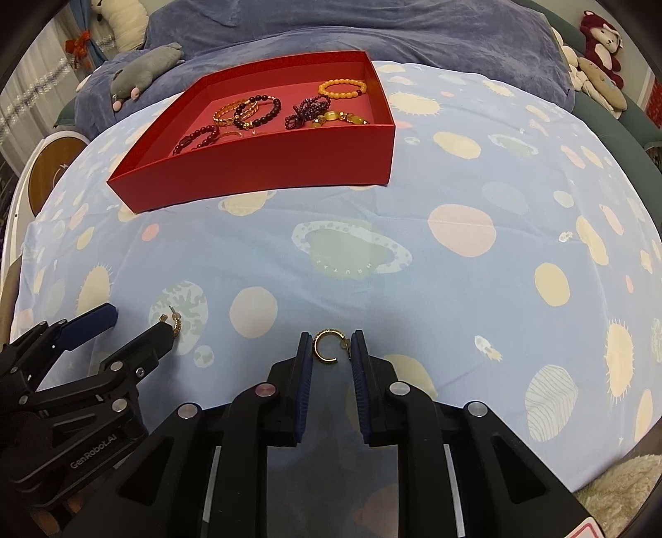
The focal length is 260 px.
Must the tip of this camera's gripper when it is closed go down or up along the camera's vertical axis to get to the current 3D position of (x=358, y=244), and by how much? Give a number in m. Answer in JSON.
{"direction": "up", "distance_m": 0.057}

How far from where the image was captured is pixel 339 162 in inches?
6.15

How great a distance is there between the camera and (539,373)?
0.106m

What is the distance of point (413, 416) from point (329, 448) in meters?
0.065

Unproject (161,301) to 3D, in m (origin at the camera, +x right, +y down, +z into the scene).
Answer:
(-0.117, 0.015, 0.148)

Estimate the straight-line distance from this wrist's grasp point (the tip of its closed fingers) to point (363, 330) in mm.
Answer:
18

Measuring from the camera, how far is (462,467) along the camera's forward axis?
2.05 inches

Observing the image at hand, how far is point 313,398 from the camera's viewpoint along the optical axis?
0.381ft

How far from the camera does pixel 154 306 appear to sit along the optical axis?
146mm

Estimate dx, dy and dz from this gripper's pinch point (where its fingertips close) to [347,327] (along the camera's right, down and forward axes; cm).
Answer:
(0.7, -1.1, 0.2)

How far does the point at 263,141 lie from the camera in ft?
0.457

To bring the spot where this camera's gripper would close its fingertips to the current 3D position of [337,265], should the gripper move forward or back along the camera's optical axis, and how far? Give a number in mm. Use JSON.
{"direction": "forward", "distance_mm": 19}

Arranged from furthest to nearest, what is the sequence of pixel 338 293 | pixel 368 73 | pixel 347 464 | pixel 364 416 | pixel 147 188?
pixel 368 73
pixel 147 188
pixel 338 293
pixel 347 464
pixel 364 416

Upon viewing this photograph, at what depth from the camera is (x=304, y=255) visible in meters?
0.154

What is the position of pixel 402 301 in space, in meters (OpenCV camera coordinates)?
(0.038, 0.013, 0.135)

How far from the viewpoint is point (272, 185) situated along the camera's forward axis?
17.5 cm

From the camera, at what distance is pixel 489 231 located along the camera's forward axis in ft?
0.494

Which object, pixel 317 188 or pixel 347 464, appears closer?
pixel 347 464

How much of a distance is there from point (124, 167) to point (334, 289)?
0.757 feet

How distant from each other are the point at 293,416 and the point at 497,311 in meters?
0.125

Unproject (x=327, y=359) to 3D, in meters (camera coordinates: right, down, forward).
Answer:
(-0.002, 0.040, 0.123)

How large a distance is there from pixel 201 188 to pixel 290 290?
0.114 metres

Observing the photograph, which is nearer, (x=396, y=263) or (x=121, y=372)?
(x=121, y=372)

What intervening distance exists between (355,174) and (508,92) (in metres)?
0.413

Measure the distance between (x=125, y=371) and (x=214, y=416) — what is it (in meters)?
0.060

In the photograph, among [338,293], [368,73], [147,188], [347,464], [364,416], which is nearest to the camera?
[364,416]

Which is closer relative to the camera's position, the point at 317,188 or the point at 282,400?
the point at 282,400
